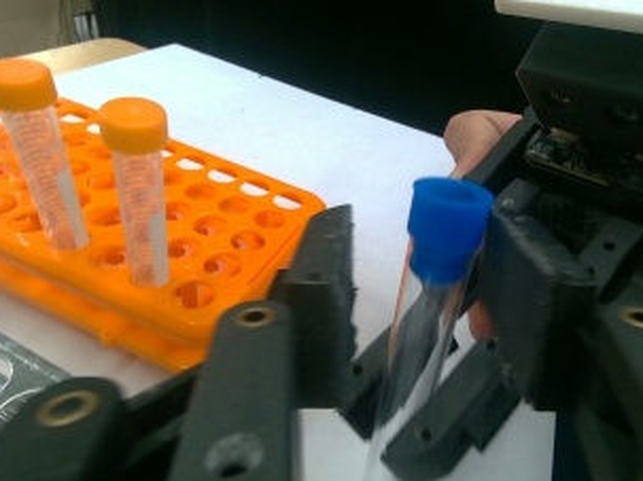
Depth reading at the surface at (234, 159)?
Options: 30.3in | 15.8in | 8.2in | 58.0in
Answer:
15.8in
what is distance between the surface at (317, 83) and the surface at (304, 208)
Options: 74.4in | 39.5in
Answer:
39.5in
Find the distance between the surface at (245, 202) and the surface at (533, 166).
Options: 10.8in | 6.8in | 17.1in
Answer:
6.8in
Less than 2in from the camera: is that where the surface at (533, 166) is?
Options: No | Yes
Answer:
No
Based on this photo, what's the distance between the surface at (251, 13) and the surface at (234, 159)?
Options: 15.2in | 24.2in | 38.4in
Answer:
38.4in
